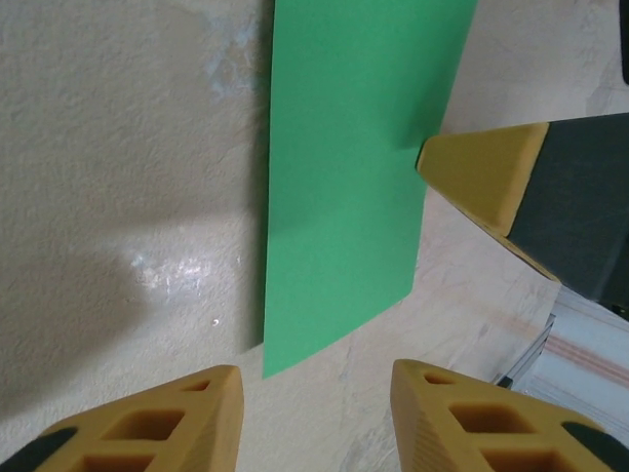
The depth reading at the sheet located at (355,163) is 14 cm.
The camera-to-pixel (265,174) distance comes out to 11 cm.
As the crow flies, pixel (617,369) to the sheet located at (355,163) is 70 cm.
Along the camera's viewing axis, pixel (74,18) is 7 cm out.
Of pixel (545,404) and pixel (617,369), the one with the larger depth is pixel (617,369).
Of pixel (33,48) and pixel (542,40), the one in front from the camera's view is pixel (33,48).
